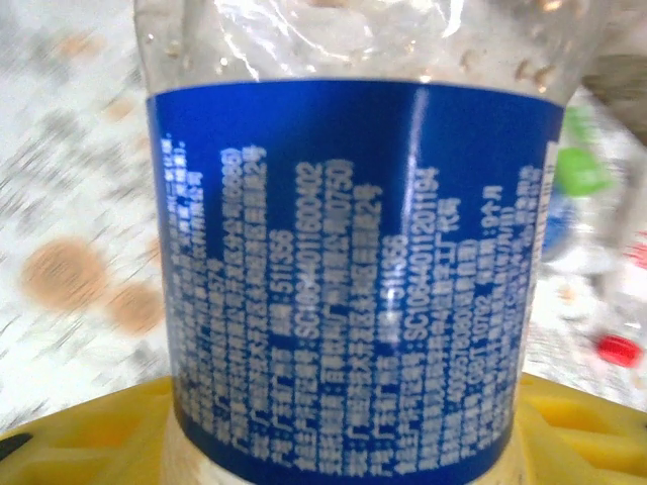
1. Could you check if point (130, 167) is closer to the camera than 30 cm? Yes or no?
yes
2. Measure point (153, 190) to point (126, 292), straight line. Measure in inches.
Roughly 2.5 in in a straight line.
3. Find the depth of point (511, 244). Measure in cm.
It's roughly 5.7 cm from the lens.
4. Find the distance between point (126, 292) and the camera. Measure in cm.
Approximately 22.2 cm.
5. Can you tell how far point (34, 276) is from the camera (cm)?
It's about 20.7 cm away.
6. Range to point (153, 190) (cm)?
Around 23.9 cm.
